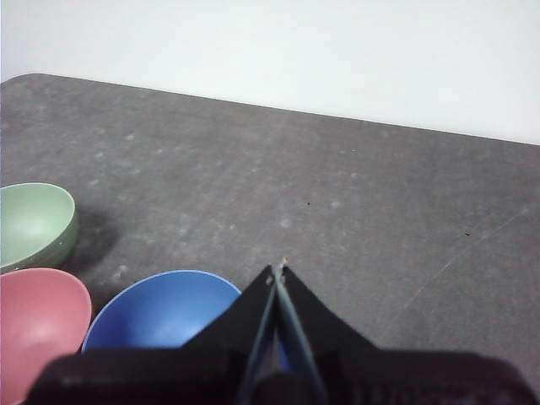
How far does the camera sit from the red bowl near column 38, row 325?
40.3 centimetres

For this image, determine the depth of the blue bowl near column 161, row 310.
39.8 centimetres

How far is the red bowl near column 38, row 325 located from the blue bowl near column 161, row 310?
13.3 centimetres

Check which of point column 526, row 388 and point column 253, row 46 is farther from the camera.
point column 253, row 46

